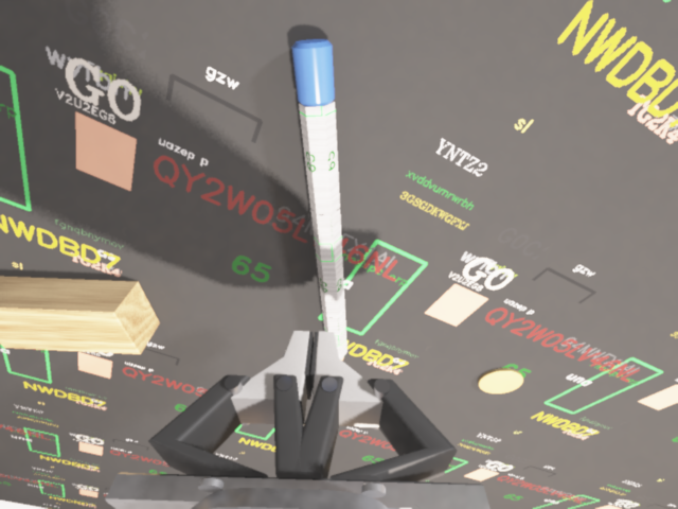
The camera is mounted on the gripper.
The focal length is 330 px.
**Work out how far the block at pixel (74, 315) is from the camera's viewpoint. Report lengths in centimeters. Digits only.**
13.7

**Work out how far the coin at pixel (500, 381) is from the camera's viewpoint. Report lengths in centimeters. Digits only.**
18.1

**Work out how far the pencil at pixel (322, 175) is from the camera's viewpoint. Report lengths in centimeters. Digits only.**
10.2

